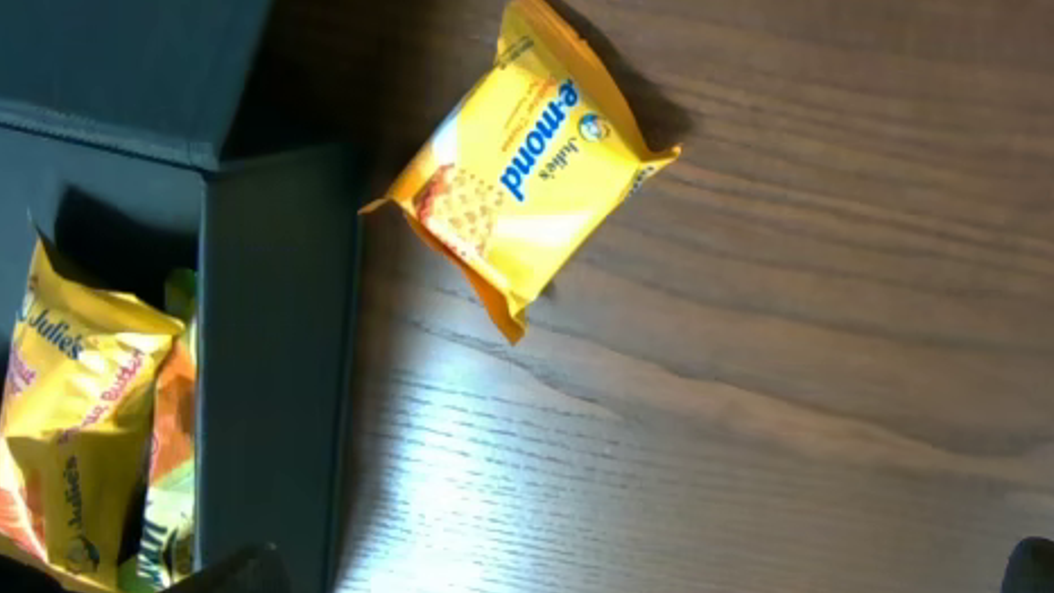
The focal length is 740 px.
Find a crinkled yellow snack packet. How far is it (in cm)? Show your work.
Location: (534, 161)
Edge pixels: (443, 253), (603, 68)
Apparent size = sqrt((603 - 443)^2 + (253 - 68)^2) = 245 px
Actual size: about 6.9 cm
Depth = focal length * actual size / apparent size = 740 * 6.9 / 245 = 20.8 cm
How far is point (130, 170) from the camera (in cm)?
22.8
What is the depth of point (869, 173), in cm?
22.2
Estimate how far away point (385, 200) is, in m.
0.210
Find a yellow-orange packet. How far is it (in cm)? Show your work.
Location: (91, 342)
Edge pixels: (45, 568), (107, 292)
Apparent size = sqrt((107 - 45)^2 + (568 - 292)^2) = 283 px
Actual size: about 8.6 cm
Depth = focal length * actual size / apparent size = 740 * 8.6 / 283 = 22.5 cm
